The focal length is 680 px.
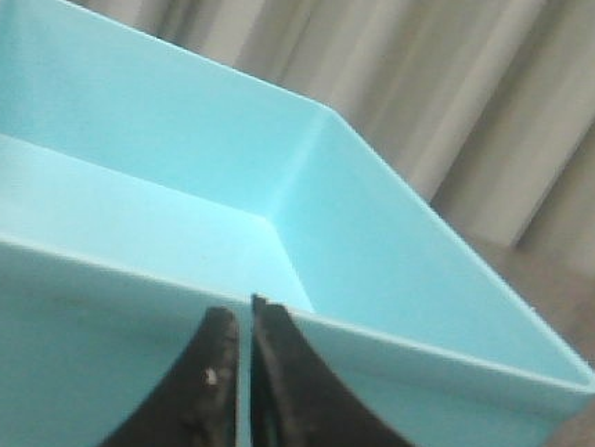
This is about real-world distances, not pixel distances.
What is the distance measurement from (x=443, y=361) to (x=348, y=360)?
30 mm

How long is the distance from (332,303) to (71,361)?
0.775 feet

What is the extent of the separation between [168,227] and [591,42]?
498 mm

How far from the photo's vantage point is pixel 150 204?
0.45 m

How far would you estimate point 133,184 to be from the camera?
466mm

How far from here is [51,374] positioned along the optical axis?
0.18m

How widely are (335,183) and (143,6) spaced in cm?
27.4

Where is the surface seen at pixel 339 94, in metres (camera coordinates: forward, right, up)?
(0.669, 0.041, 0.126)

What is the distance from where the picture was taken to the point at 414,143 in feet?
2.37

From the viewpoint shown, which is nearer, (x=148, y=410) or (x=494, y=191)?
(x=148, y=410)

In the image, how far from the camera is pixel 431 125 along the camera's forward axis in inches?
28.12

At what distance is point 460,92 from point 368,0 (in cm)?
13.5

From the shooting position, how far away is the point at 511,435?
0.786ft

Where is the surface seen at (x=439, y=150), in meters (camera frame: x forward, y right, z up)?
(0.714, 0.145, 0.076)

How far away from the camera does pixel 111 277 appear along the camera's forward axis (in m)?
0.17

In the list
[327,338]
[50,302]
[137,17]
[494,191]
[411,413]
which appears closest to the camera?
[50,302]

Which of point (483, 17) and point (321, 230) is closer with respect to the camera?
point (321, 230)

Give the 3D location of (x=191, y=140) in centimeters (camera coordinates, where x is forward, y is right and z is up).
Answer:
(47.0, -7.4, 5.8)

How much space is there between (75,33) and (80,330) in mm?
294

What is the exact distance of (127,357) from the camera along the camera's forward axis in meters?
0.19

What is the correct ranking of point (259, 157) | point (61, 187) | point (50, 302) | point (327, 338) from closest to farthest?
point (50, 302), point (327, 338), point (61, 187), point (259, 157)

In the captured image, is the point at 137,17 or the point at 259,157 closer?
the point at 259,157

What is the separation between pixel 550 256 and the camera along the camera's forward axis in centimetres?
82.6
